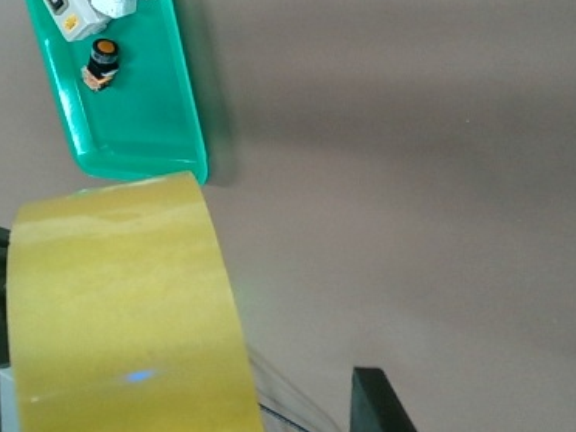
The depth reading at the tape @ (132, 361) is 0.118 m.
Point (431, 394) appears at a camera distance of 0.749 m.
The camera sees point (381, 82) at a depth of 0.592 m.
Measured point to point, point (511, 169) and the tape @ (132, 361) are 0.510 m apart.
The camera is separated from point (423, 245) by 0.656 m.
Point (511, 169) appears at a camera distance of 0.566 m.
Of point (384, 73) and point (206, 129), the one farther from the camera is point (206, 129).
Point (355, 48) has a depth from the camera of 0.589 m.
